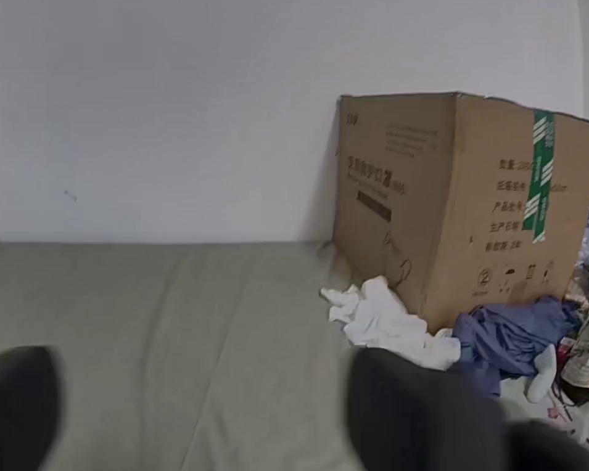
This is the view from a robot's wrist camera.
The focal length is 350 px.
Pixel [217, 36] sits 966 millimetres from the camera.
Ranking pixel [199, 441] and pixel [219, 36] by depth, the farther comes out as pixel [219, 36].
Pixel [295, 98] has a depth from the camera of 1095 millimetres.
